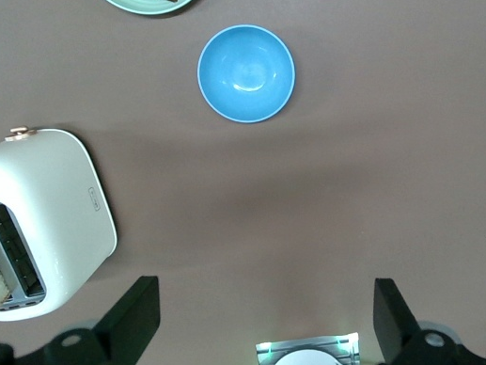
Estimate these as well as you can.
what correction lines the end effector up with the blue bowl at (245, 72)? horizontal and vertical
Translate 0.059 metres to the left and 0.141 metres up.
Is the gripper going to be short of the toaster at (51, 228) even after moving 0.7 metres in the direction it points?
No.
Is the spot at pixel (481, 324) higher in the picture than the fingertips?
No.
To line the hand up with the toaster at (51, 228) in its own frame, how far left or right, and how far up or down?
To center the toaster at (51, 228) on the tool axis, the gripper moves 0.298 metres to the left and 0.066 metres down.
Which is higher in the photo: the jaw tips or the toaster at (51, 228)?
The toaster at (51, 228) is higher in the photo.
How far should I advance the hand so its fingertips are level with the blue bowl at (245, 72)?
Still 0.398 metres.
